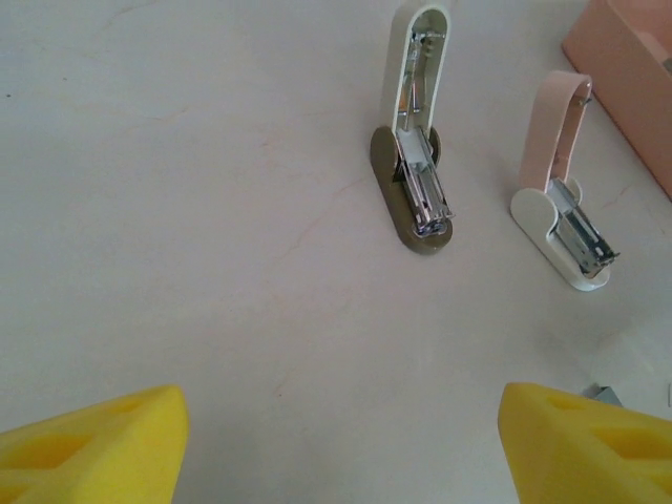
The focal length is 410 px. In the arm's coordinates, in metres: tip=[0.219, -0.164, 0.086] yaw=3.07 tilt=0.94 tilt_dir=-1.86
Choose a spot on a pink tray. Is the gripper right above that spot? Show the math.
Pink tray: at (628, 65)
Where the gripper would land: (289, 426)
Gap right in the image ≈ 0.208 m
Gap up in the image ≈ 0.216 m
Image right, in the arm's axes = (cos(yaw), sin(yaw)) = (cos(3.07), sin(3.07)) = (-0.997, 0.072)
Image up, in the arm's axes = (-sin(yaw), cos(yaw)) = (-0.072, -0.997)
Move = gap right × image right + gap up × image up = 0.208 × (-0.997, 0.072) + 0.216 × (-0.072, -0.997) = (-0.223, -0.200) m
Target = tip + move = (0.219, -0.164) + (-0.223, -0.200) = (-0.004, -0.364) m
Length of the move = √((-0.223)² + (-0.200)²) = 0.300 m
Lined up (within 0.02 m)? 0.300 ≥ 0.02, so no
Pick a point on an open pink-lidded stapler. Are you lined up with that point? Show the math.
Open pink-lidded stapler: at (560, 137)
Where the gripper would land: (289, 426)
Gap right in the image ≈ 0.111 m
Gap up in the image ≈ 0.120 m
Image right, in the arm's axes = (cos(yaw), sin(yaw)) = (cos(3.07), sin(3.07)) = (-0.997, 0.072)
Image up, in the arm's axes = (-sin(yaw), cos(yaw)) = (-0.072, -0.997)
Move = gap right × image right + gap up × image up = 0.111 × (-0.997, 0.072) + 0.120 × (-0.072, -0.997) = (-0.119, -0.112) m
Target = tip + move = (0.219, -0.164) + (-0.119, -0.112) = (0.100, -0.276) m
Length of the move = √((-0.119)² + (-0.112)²) = 0.163 m
Lined up (within 0.02 m)? 0.163 ≥ 0.02, so no
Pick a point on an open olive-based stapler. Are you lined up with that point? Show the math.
Open olive-based stapler: at (412, 216)
Where the gripper would land: (289, 426)
Gap right in the image ≈ 0.053 m
Gap up in the image ≈ 0.093 m
Image right, in the arm's axes = (cos(yaw), sin(yaw)) = (cos(3.07), sin(3.07)) = (-0.997, 0.072)
Image up, in the arm's axes = (-sin(yaw), cos(yaw)) = (-0.072, -0.997)
Move = gap right × image right + gap up × image up = 0.053 × (-0.997, 0.072) + 0.093 × (-0.072, -0.997) = (-0.060, -0.089) m
Target = tip + move = (0.219, -0.164) + (-0.060, -0.089) = (0.159, -0.253) m
Length of the move = √((-0.060)² + (-0.089)²) = 0.107 m
Lined up (within 0.02 m)? 0.107 ≥ 0.02, so no
